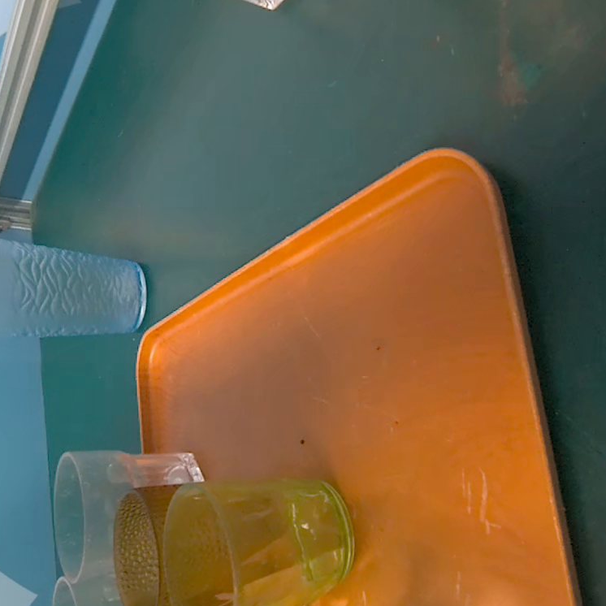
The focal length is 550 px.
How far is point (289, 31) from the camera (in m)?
0.35
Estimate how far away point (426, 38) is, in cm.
26.1
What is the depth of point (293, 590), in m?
0.26
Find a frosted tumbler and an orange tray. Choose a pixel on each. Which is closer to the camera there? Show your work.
Frosted tumbler: at (35, 289), depth ~ 45.4 cm
Orange tray: at (348, 367), depth ~ 29.5 cm
Comparison: 29.5 < 45.4
Answer: orange tray
